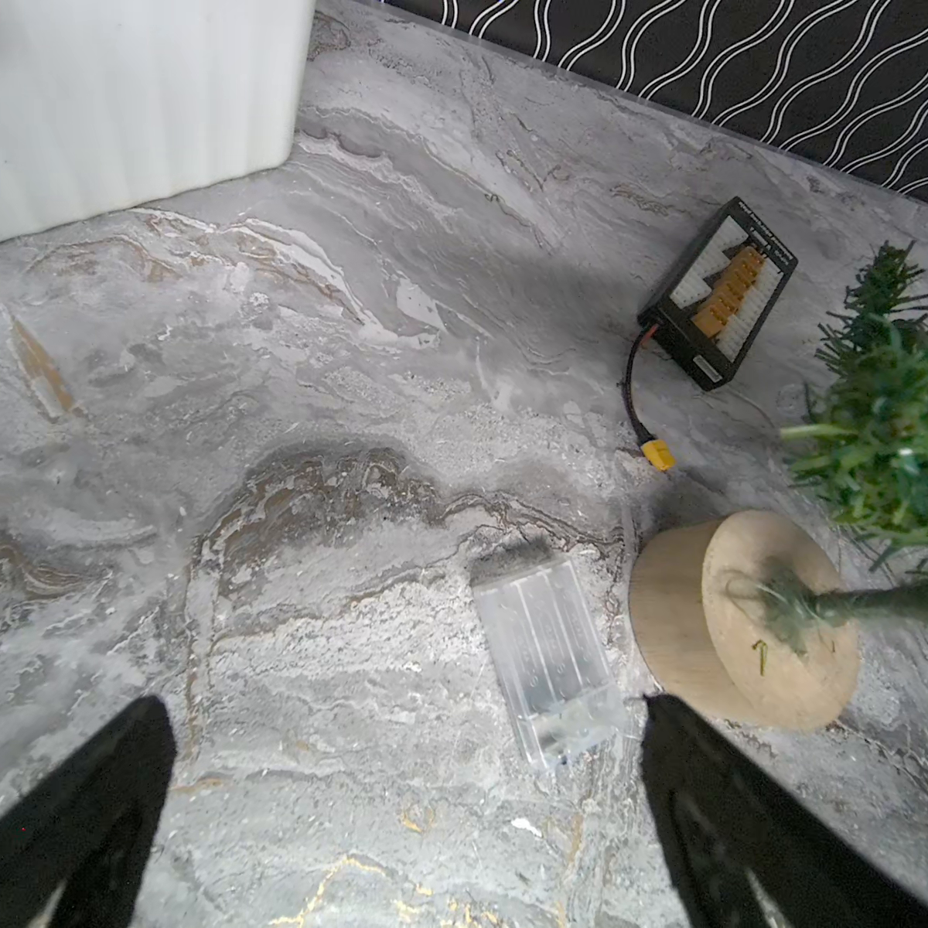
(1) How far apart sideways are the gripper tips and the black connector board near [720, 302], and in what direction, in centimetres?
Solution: 20.8 right
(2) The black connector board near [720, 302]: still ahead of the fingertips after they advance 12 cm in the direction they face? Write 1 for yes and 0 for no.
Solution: 1
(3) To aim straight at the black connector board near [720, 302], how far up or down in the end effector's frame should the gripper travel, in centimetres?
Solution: 0.7 up
